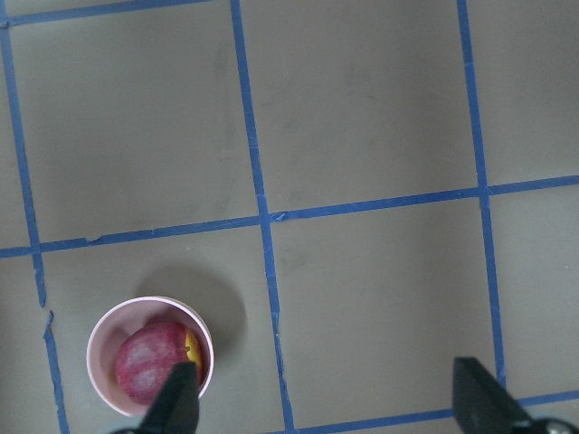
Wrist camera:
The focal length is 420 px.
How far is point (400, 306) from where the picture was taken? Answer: around 18 inches
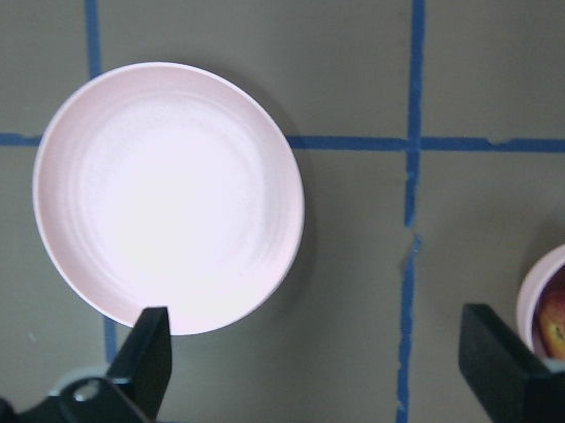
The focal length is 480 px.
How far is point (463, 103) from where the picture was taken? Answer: around 14 inches
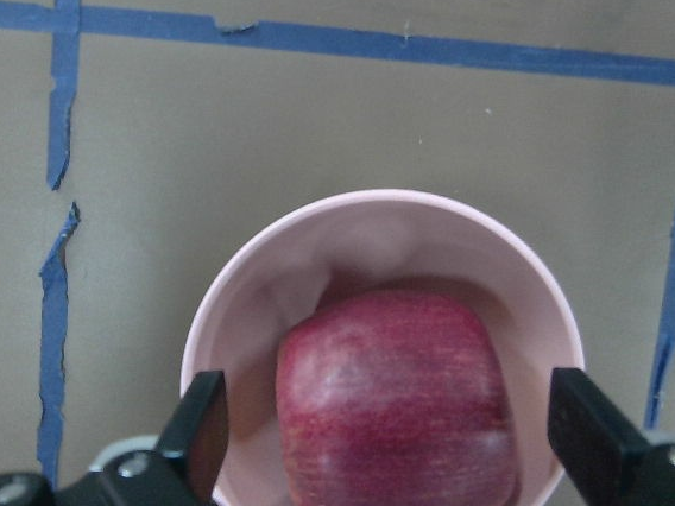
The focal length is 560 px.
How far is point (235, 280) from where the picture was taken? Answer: around 7 inches
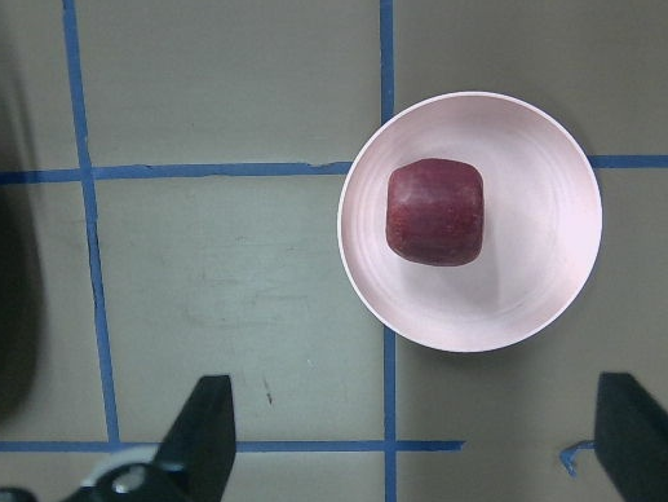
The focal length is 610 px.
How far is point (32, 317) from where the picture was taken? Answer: around 20 inches
